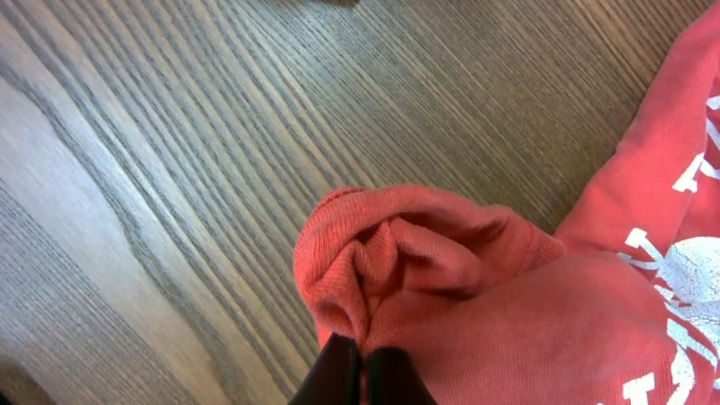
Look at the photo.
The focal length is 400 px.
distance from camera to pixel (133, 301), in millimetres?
207 millimetres.
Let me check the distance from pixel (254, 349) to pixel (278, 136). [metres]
0.110 metres.
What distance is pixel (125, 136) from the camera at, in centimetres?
19.9 centimetres.
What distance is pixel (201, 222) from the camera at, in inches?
7.9 inches.
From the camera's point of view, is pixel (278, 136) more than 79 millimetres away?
Yes.
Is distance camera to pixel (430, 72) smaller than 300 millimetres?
Yes.
